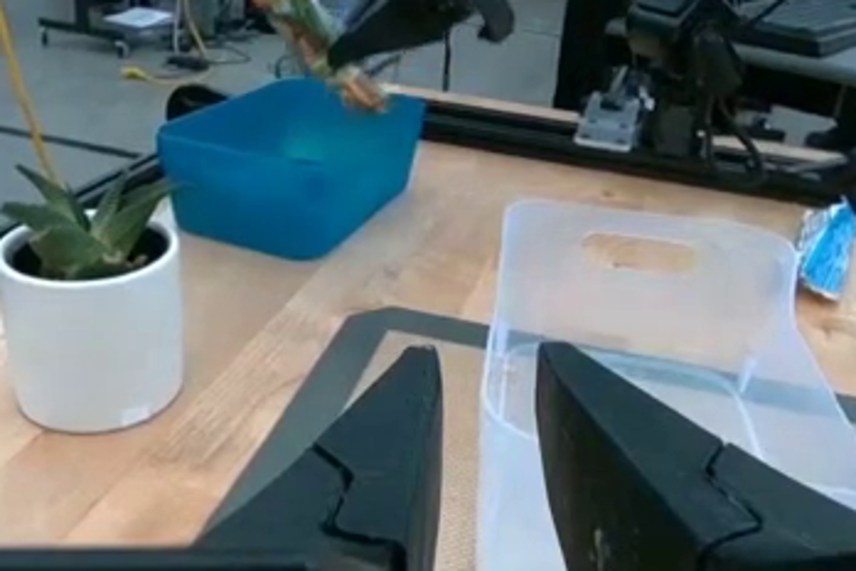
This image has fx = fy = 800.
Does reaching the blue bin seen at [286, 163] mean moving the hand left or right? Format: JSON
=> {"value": "left"}
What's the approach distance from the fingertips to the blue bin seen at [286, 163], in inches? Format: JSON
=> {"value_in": 15.1}
